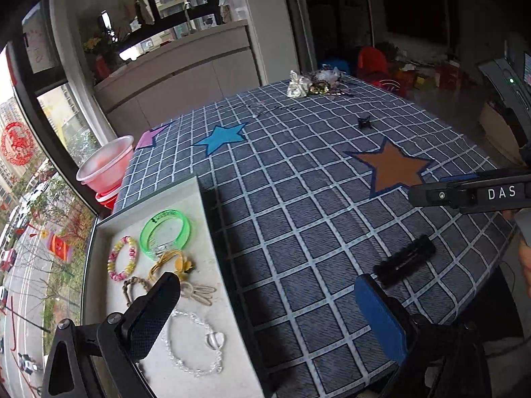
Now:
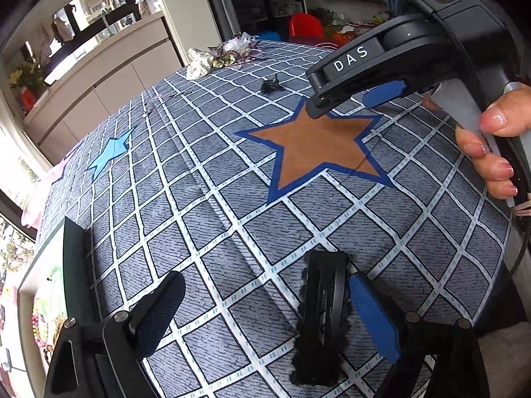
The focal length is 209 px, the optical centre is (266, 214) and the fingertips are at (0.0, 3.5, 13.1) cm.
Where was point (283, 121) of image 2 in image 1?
[374, 151]
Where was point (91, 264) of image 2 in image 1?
[219, 215]
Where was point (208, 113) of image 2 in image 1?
[318, 131]
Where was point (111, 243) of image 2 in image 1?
[245, 202]
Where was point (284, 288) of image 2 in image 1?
[380, 240]
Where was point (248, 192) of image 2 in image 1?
[358, 190]
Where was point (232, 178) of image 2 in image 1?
[346, 179]
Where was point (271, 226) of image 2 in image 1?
[372, 210]
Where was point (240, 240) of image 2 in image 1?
[355, 214]
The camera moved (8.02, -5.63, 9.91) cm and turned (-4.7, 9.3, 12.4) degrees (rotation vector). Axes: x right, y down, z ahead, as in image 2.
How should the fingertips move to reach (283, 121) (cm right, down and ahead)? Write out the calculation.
Same point in image 1: (374, 151)
Lens distortion: too large to triangulate
Estimated depth: about 20.9 cm
Right of the camera: about 1.9 cm
Down from the camera: about -10.1 cm
From the fingertips = (right, down, depth) - fingertips = (1.9, -10.1, 20.9) - (0.0, 3.5, 13.1) = (1.9, -13.6, 7.8) cm
Between the fingers? no
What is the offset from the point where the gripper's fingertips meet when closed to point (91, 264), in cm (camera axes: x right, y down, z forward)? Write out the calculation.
Same point in image 1: (219, 215)
Lens distortion: too large to triangulate
Estimated depth: about 16.0 cm
Right of the camera: about -18.6 cm
Down from the camera: about 5.4 cm
From the fingertips = (right, down, depth) - fingertips = (-18.6, 5.4, 16.0) - (0.0, 3.5, 13.1) = (-18.6, 1.9, 2.9) cm
Between the fingers? no
